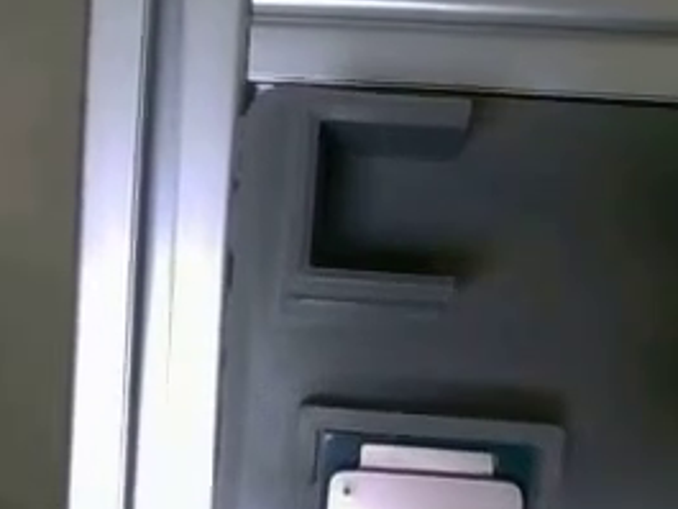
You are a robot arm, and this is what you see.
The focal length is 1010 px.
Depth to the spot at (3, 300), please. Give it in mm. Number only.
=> 1033
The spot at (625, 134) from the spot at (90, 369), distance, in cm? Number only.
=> 13.0
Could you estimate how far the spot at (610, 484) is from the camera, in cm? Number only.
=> 21.9
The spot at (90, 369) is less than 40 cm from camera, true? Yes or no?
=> Yes
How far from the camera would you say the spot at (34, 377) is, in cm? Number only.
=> 102.4
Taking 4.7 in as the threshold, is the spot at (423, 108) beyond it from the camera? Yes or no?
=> Yes
